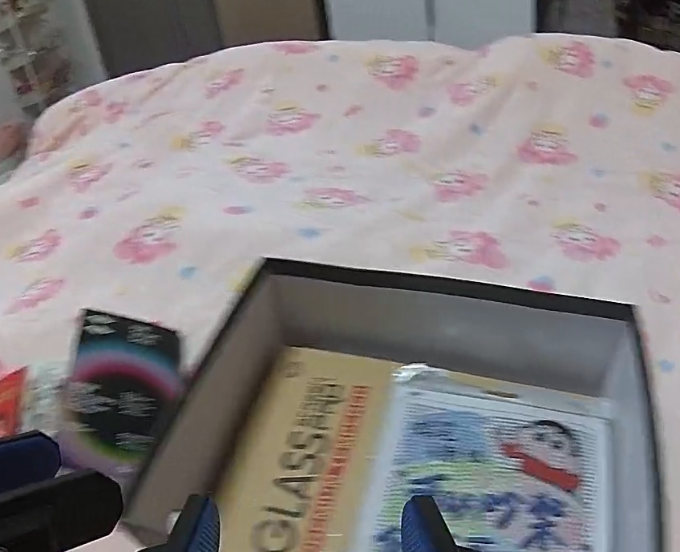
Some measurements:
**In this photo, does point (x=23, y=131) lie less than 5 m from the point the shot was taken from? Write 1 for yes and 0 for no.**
1

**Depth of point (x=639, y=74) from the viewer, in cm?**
Approx. 68 cm

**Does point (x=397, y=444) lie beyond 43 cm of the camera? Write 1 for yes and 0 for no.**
0

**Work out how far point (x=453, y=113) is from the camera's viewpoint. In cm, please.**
Approx. 77 cm

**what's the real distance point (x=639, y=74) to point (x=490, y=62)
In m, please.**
Approx. 0.26 m

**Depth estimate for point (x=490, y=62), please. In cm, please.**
Approx. 79 cm

